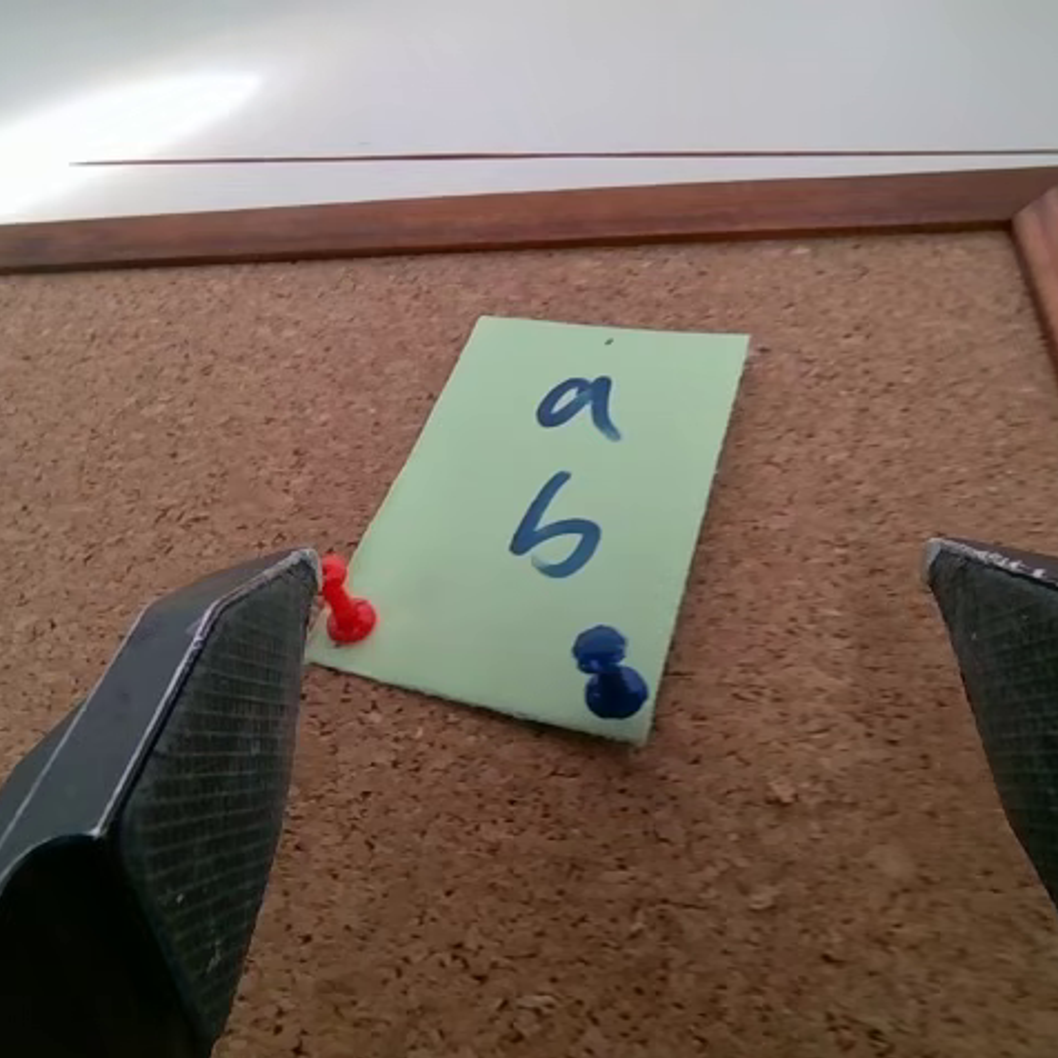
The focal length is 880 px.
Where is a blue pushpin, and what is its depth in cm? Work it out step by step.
Pixel: (612, 674)
Edge pixels: (587, 632), (627, 717)
Size in the image = sqrt((627 - 587)**2 + (717 - 632)**2) = 94 px
True size ~ 1.3 cm
Depth = focal length * true size / size in the image = 880 * 1.3 / 94 = 12.2 cm
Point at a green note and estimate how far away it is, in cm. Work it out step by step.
Pixel: (550, 525)
Edge pixels: (405, 468), (693, 543)
Size in the image = sqrt((693 - 405)**2 + (543 - 468)**2) = 298 px
True size ~ 5.1 cm
Depth = focal length * true size / size in the image = 880 * 5.1 / 298 = 15.1 cm
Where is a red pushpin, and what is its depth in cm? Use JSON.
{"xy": [341, 607], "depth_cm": 12.9}
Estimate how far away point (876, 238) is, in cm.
17.6
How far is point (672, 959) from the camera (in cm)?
10.1
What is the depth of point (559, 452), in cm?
15.0
